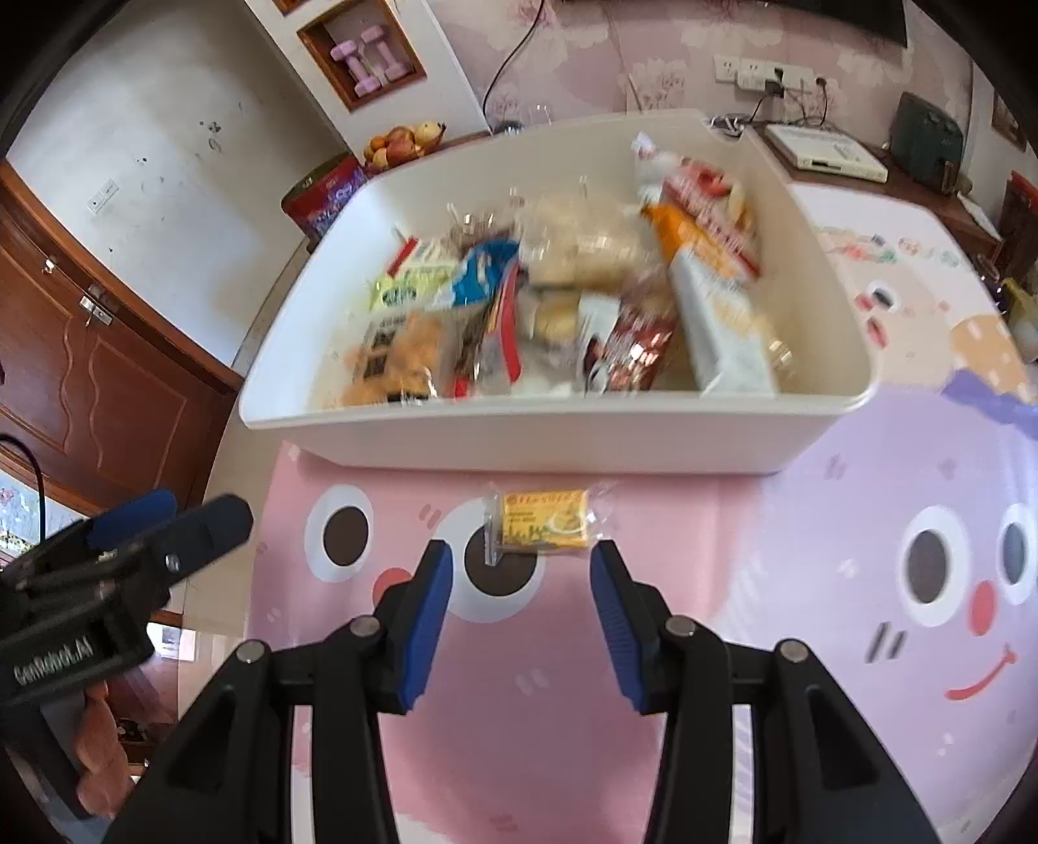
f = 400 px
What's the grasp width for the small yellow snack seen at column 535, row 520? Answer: approx. 26 millimetres
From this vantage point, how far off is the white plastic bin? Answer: approx. 137 millimetres
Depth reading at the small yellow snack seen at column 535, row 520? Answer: approx. 185 millimetres
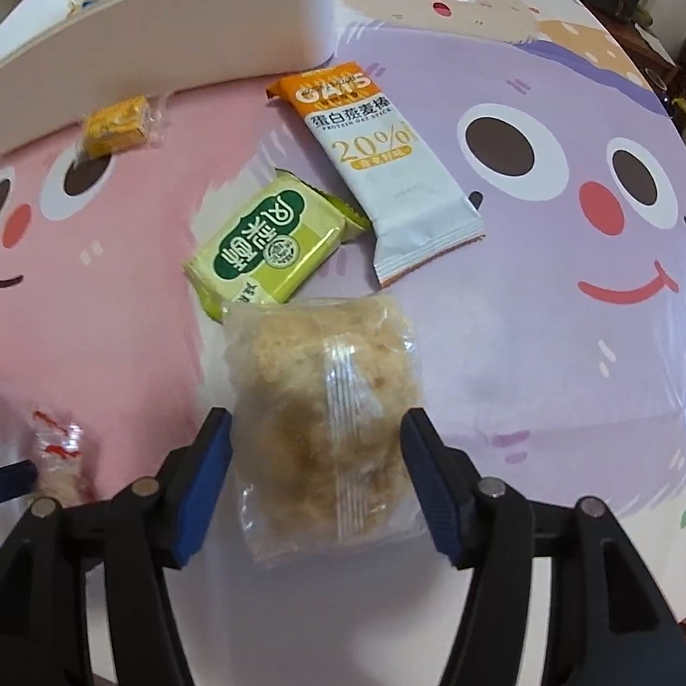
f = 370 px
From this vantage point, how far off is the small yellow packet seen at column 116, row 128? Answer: approx. 168 millimetres
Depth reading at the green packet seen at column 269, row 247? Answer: approx. 138 millimetres
